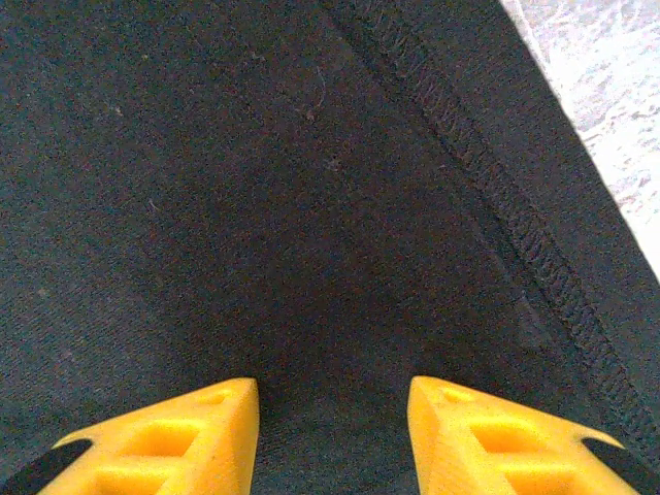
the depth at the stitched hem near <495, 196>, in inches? approximately 3.2 in
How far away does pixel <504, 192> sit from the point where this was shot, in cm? approximately 8.2 cm
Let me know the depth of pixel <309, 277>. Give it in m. approximately 0.087 m
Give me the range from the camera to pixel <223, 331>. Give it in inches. approximately 3.6 in
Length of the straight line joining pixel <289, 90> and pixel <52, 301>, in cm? approximately 7.0 cm
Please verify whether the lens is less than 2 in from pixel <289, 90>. no
